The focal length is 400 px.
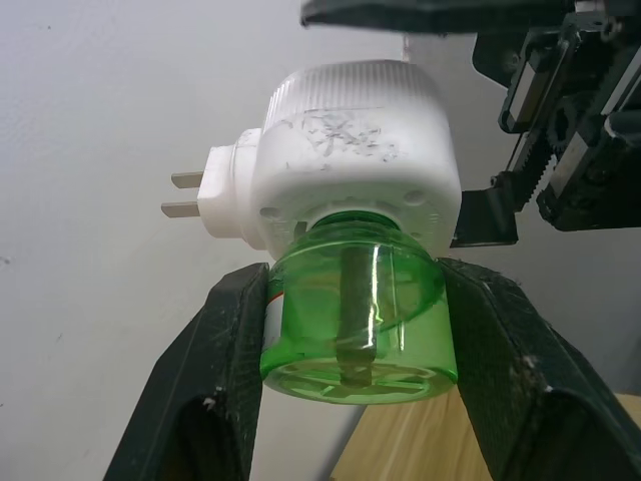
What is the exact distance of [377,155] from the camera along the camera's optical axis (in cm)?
8.3

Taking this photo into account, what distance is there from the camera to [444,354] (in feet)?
0.240

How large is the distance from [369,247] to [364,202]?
1.2 cm

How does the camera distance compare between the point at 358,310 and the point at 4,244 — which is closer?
the point at 358,310

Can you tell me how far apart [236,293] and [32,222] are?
5.56 inches

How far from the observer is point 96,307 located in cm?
19.2

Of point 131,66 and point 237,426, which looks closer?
point 237,426

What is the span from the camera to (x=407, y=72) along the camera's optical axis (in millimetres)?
90

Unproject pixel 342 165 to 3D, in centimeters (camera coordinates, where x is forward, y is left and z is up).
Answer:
(8.5, -0.5, 1.6)

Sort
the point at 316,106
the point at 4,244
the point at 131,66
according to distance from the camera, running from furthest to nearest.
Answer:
the point at 131,66, the point at 4,244, the point at 316,106

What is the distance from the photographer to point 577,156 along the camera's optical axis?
0.097 meters

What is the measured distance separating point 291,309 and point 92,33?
19.8cm

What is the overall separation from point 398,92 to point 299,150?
2.5cm

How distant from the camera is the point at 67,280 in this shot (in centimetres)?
17.9

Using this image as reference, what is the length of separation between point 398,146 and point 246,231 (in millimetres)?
43

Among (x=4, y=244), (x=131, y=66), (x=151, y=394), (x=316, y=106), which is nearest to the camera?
(x=151, y=394)

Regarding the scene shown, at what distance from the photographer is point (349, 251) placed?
0.250 feet

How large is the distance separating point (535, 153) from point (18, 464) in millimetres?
234

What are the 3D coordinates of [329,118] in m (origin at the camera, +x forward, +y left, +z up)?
(0.089, -0.002, 0.028)

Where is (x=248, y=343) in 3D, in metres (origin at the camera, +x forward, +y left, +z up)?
(0.070, 0.013, -0.018)

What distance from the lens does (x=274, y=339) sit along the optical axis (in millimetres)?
75

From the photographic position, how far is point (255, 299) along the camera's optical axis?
3.09 inches

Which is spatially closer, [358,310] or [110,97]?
[358,310]
